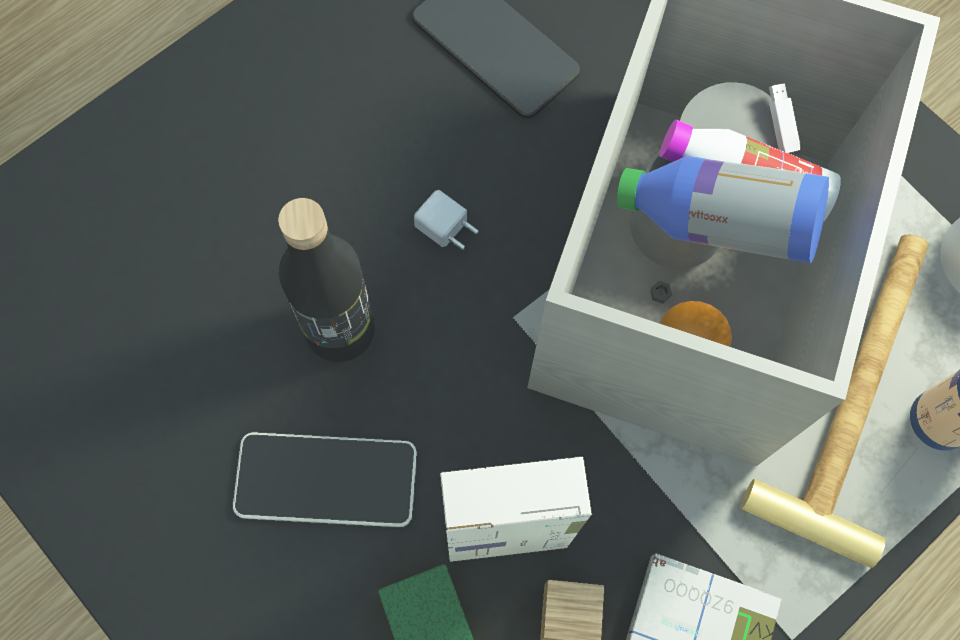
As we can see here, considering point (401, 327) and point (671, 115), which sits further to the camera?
point (671, 115)

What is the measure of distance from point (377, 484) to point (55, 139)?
43.7cm

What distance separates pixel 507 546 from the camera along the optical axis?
32.22 inches

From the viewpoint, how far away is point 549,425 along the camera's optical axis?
90.8 cm

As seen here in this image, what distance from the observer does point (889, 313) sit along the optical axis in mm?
915

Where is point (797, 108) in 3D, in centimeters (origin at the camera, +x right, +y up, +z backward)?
(27.0, 18.0, -92.4)

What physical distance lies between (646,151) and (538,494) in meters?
0.401

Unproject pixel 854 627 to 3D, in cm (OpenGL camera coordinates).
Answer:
(58.1, -47.7, -168.5)

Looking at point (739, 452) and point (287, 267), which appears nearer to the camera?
point (287, 267)

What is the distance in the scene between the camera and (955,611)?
1695mm

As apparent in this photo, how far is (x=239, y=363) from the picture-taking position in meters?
0.922

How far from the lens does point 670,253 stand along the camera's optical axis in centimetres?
92.1

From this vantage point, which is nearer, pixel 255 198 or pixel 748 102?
pixel 748 102

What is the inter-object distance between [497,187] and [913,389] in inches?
15.68

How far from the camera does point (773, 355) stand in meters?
0.925

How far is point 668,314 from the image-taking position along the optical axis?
34.80 inches

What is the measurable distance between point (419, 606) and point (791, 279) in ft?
1.390
